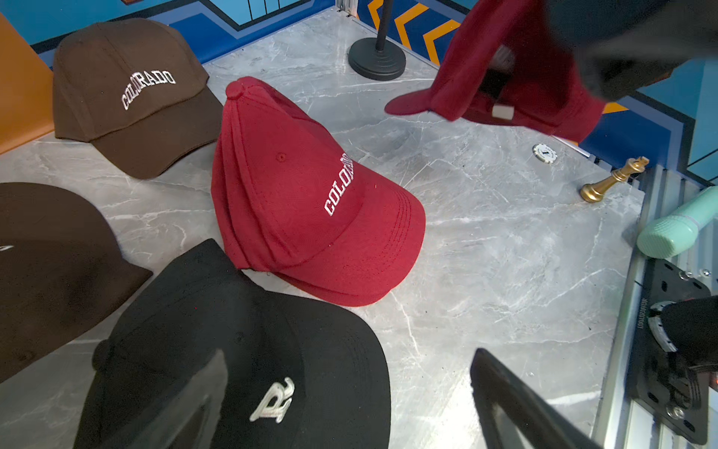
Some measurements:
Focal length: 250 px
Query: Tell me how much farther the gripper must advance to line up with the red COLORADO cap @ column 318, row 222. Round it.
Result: About 6 in.
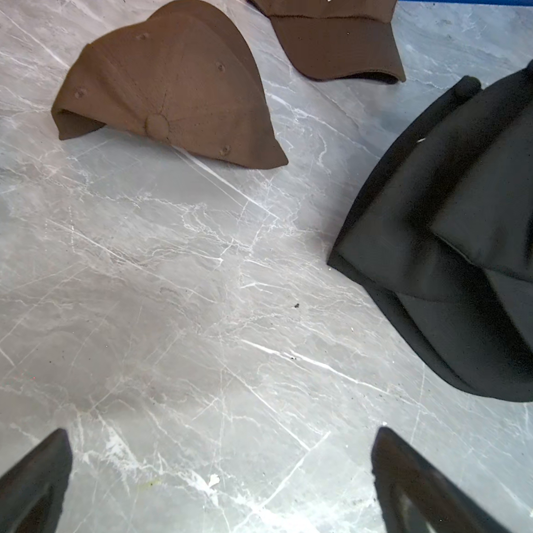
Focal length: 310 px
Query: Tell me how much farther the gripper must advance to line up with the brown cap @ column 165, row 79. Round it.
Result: About 7 in.
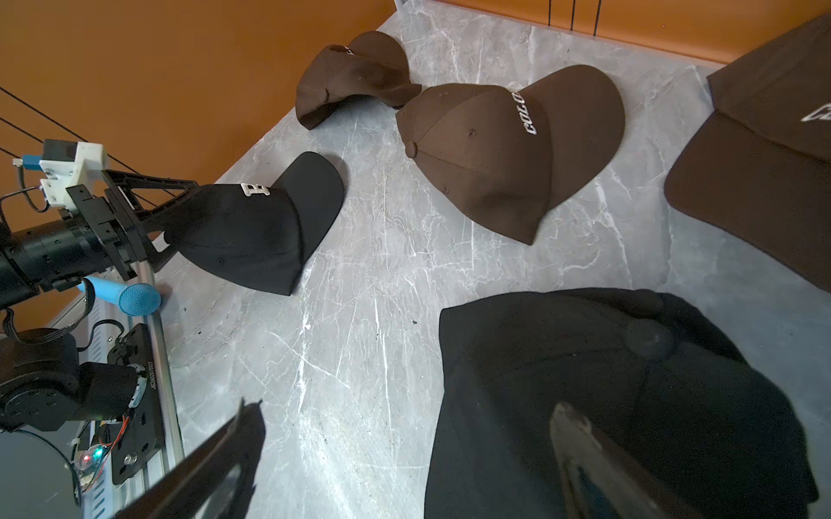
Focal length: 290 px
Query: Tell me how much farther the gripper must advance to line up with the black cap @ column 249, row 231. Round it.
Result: About 11 in.
